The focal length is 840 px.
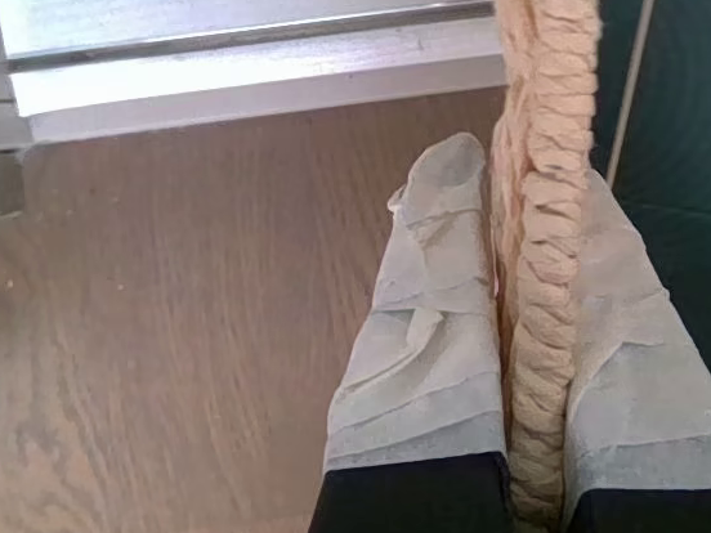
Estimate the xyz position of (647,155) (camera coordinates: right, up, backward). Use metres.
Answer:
(0.062, 0.024, -0.175)

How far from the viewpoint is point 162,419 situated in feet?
1.656

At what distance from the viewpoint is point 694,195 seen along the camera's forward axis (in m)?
0.172

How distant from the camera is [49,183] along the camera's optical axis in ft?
1.567

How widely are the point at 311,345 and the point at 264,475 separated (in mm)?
84

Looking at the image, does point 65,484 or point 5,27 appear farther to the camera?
point 65,484

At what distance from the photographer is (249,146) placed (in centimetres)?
47.4

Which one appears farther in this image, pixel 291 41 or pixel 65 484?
pixel 65 484

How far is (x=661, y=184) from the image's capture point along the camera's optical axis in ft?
0.570

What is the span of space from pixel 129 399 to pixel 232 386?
6.0 centimetres

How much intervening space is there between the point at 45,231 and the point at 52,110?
139 millimetres

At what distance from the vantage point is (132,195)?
47.9cm

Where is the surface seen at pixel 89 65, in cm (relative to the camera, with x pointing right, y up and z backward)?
(-11.2, 8.5, -35.8)

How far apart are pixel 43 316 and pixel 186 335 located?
0.081 metres

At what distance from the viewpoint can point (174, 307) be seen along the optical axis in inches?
19.37

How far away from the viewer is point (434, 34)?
15.16 inches

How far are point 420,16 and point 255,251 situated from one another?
0.173 metres

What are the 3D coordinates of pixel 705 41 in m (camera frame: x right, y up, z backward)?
(0.072, 0.046, -0.166)

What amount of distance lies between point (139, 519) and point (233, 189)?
0.671 ft

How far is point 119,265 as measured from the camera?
48.7cm
